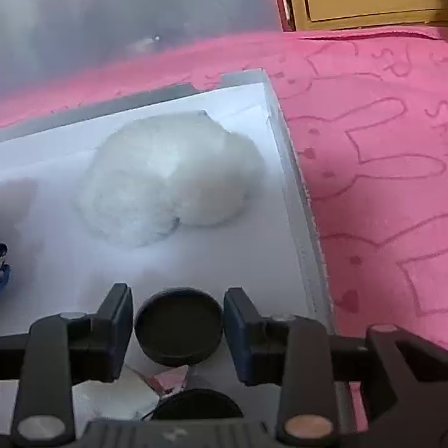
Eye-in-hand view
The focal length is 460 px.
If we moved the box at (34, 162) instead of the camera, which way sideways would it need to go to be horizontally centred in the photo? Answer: right
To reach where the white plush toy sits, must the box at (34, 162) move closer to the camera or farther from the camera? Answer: closer
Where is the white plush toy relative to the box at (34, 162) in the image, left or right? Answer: right
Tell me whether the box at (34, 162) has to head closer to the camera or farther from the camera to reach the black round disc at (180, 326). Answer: closer
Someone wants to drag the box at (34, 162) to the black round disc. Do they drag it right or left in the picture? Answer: right
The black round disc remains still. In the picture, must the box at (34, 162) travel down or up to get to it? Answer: down
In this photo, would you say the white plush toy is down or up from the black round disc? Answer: up
